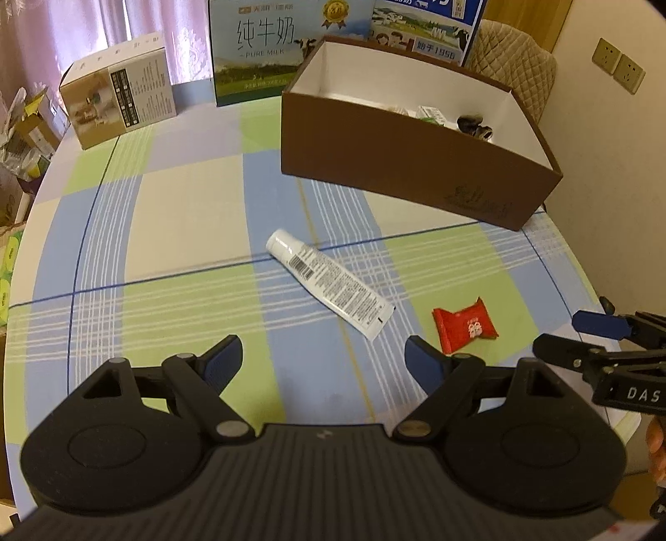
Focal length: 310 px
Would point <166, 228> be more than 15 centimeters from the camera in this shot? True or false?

True.

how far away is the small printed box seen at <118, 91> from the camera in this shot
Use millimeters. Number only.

342

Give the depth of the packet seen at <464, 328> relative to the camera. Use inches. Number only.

10.8

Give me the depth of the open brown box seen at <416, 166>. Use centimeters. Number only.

33.1

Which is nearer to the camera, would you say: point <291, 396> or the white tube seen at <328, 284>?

point <291, 396>

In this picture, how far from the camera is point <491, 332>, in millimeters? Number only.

279

